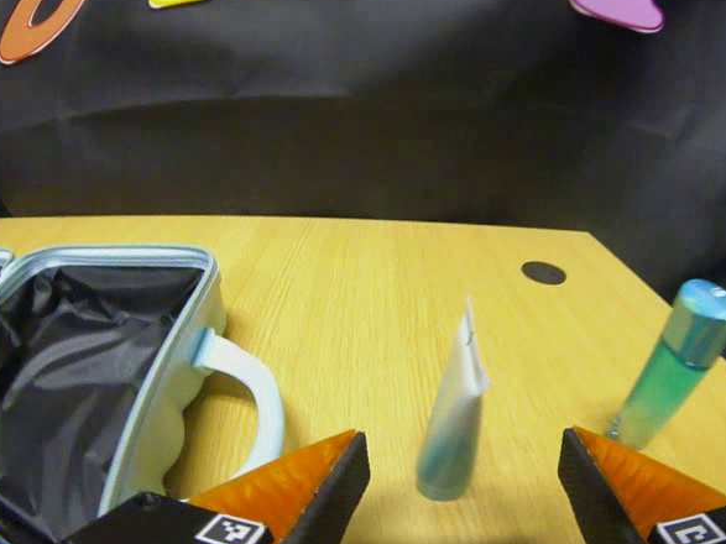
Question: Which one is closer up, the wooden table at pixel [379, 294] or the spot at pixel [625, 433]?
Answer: The spot at pixel [625, 433]

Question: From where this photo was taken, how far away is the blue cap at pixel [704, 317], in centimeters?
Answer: 12.2 cm

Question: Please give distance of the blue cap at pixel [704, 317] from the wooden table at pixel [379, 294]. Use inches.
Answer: 10.8 in

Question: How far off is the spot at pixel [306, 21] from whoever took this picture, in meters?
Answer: 0.377 m

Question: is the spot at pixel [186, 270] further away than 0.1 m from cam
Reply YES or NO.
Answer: YES

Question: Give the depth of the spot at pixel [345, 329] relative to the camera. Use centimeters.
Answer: 31.6 cm

